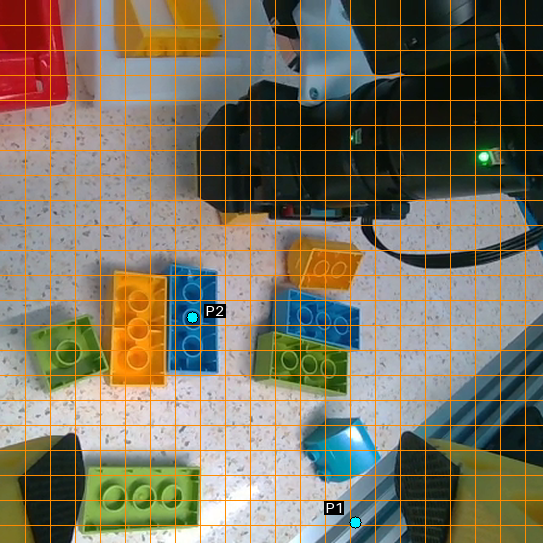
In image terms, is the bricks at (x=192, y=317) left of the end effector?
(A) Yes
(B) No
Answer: (A) Yes
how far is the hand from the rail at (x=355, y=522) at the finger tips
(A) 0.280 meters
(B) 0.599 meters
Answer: (A) 0.280 meters
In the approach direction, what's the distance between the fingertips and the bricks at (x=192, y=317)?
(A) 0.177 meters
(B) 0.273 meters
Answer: (A) 0.177 meters
